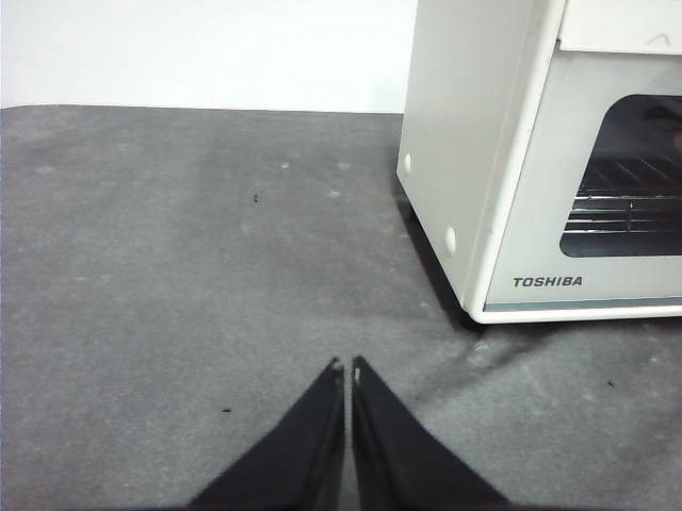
<question>For this image, determine the depth of the surface at 559,342.
A) 19.9 centimeters
B) 73.3 centimeters
C) 30.8 centimeters
D) 47.5 centimeters</question>
<answer>C)</answer>
<question>Relative to the camera, is the surface at 521,31 nearer than the surface at 110,172?
A) No
B) Yes</question>
<answer>B)</answer>
<question>How much is the distance from the surface at 597,253 to the surface at 163,225?
A) 32.2 centimeters
B) 68.7 centimeters
C) 146.6 centimeters</question>
<answer>A)</answer>
<question>What is the depth value of the surface at 368,192?
A) 156.3 centimeters
B) 26.5 centimeters
C) 86.5 centimeters
D) 47.9 centimeters</question>
<answer>D)</answer>
